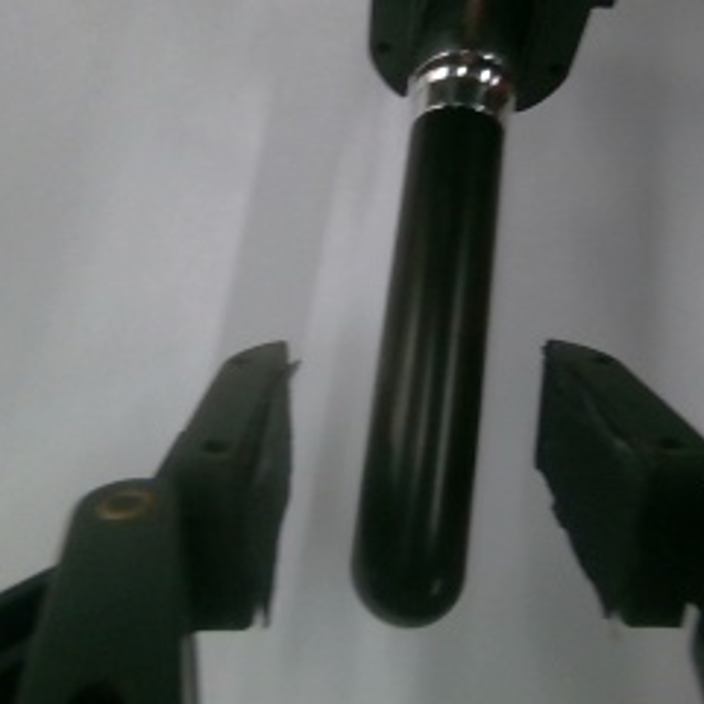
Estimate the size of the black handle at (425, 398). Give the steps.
Actual span ≈ 8.1 cm
Endpoints: (402, 623), (456, 110)
Span in the image = sqrt((456 - 402)^2 + (623 - 110)^2) = 516 px
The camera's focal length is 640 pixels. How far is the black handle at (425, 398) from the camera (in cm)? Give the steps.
Distance from the camera = focal length * actual span / span in the image = 640 * 8.1 / 516 = 10.0 cm
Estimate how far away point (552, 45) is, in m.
0.112
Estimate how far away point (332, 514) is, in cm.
14.5
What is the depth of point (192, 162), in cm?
16.3
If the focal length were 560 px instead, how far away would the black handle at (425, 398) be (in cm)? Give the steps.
Distance from the camera = focal length * actual span / span in the image = 560 * 8.1 / 516 = 8.8 cm
